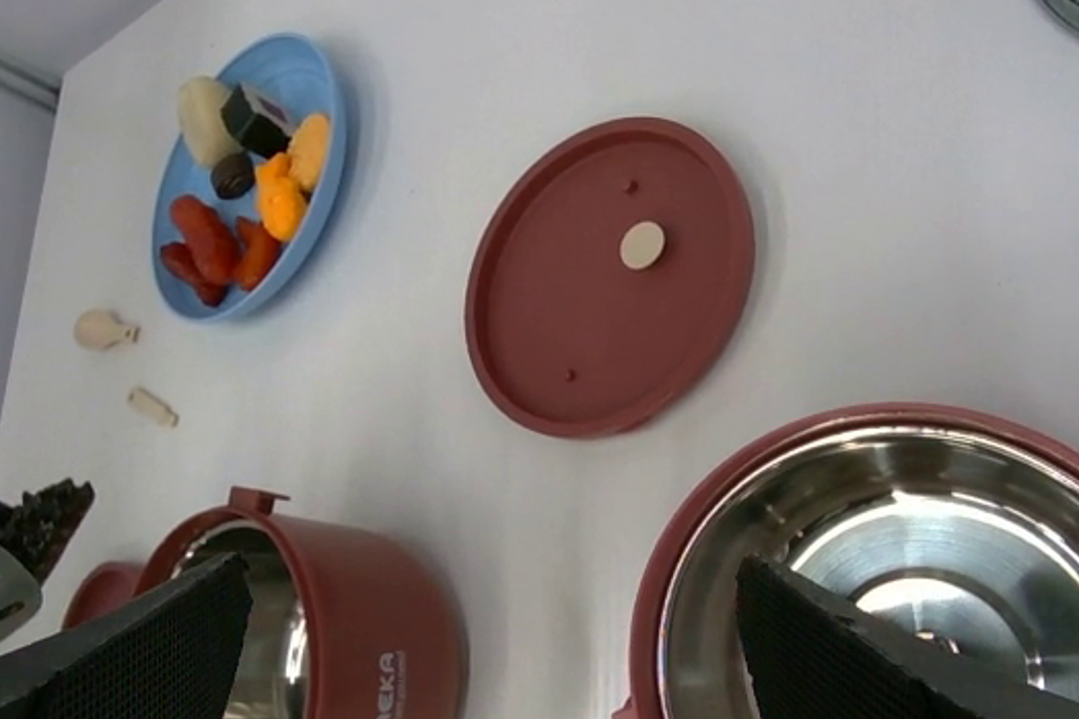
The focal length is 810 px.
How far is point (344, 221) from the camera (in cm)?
49.2
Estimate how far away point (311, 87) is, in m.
0.533
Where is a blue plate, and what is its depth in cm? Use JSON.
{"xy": [287, 66], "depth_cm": 54.4}
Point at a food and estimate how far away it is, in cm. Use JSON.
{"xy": [204, 95], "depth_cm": 53.8}
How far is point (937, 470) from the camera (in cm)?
23.2
